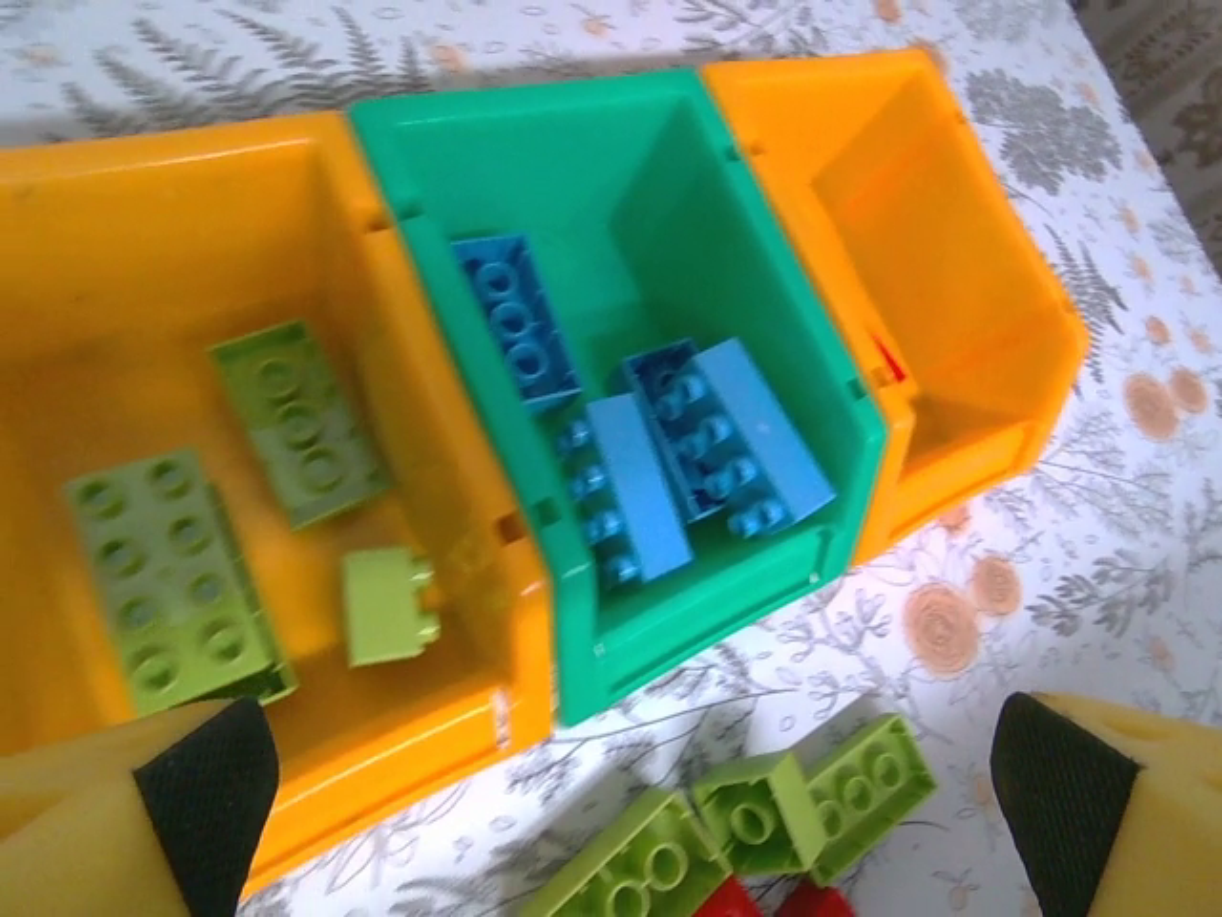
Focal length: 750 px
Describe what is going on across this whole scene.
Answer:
Three open plastic bins stand in a row on a white surface printed with plants, and some of them hold toy building bricks. More bricks lie loose in front of the bins. Yellow gripper fingers with black pads reach in from the lower left and lower right.
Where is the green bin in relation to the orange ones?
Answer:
Between the two orange bins
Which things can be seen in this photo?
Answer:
Plastic bins, toy building bricks, a plant-patterned surface and a pair of gripper fingers are in view.
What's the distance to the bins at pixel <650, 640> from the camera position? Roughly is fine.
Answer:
9 inches
